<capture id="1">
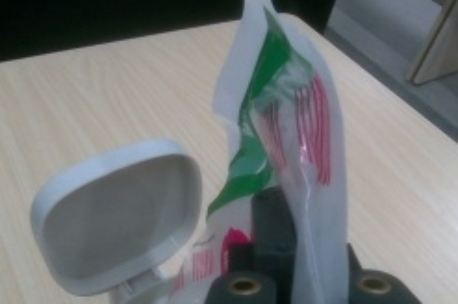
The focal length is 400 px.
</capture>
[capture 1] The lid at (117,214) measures 7.3 cm across.
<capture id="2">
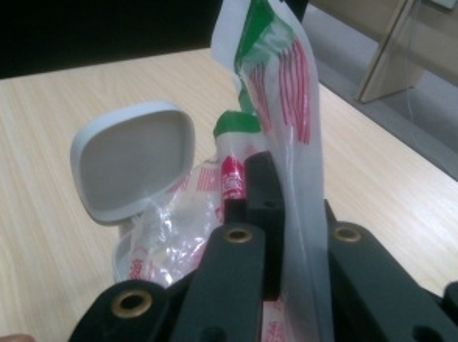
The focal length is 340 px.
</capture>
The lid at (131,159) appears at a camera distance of 19.7 cm.
